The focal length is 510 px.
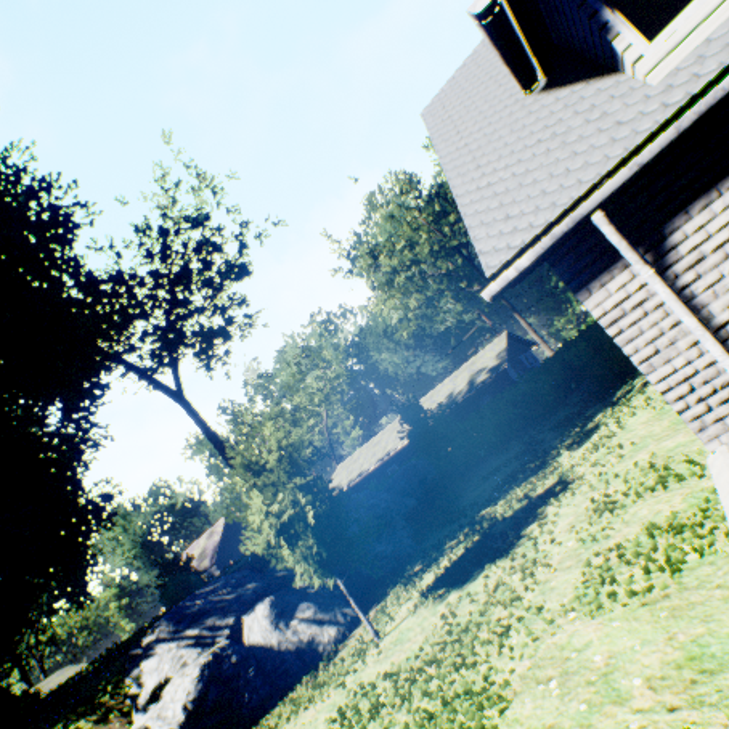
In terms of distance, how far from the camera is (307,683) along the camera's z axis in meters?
10.3

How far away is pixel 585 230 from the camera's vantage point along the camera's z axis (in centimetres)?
516

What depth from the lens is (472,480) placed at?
22.5 m

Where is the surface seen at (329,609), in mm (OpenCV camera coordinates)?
(-881, 6234, 12576)

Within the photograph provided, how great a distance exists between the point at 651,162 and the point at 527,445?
700 inches

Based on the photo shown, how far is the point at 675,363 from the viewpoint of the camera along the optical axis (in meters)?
4.95

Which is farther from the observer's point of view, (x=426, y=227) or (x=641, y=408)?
(x=426, y=227)

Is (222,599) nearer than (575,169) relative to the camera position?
No

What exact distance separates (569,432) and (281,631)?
11050 mm

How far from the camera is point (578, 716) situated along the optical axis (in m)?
4.05

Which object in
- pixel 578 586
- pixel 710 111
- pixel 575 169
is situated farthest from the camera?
pixel 578 586

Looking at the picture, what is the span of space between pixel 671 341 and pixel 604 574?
2.96 metres

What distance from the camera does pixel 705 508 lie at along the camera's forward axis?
583 cm

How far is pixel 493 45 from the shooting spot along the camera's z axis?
5.59m

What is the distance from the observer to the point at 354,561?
1036 cm

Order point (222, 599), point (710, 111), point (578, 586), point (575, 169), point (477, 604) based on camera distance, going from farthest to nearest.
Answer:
point (222, 599), point (477, 604), point (578, 586), point (575, 169), point (710, 111)

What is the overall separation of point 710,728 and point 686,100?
184 inches

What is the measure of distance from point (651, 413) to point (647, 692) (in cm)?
849

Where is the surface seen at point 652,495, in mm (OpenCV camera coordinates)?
(3906, 1809, 6975)

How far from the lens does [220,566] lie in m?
61.6

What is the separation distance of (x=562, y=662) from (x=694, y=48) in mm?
5815

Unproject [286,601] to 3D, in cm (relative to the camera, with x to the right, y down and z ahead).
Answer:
(-200, 609, 1268)
